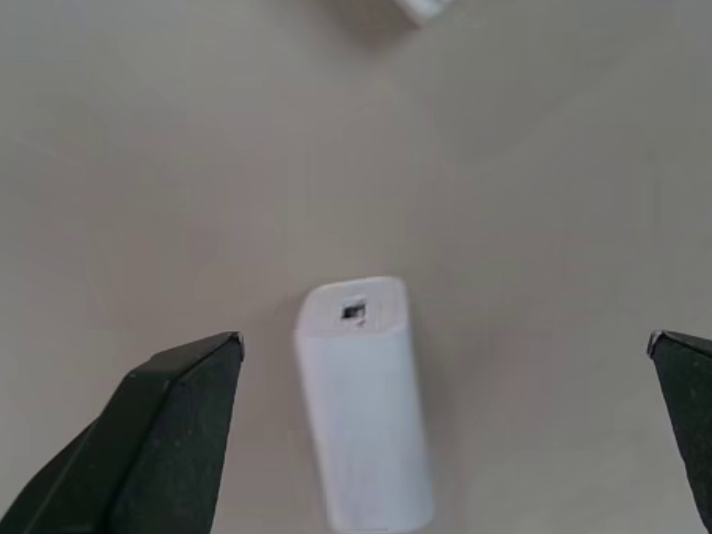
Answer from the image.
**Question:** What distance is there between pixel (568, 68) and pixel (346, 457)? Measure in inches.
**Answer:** It comes to 3.3in.

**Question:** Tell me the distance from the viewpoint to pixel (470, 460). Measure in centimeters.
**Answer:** Close to 13.6cm.

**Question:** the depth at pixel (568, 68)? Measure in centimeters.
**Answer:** Close to 11.2cm.

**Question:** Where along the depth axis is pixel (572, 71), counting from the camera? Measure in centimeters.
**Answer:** It's 11.2cm away.

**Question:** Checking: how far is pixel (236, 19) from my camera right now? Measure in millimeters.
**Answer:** About 111mm from the camera.

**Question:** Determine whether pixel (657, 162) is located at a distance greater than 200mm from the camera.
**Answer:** No

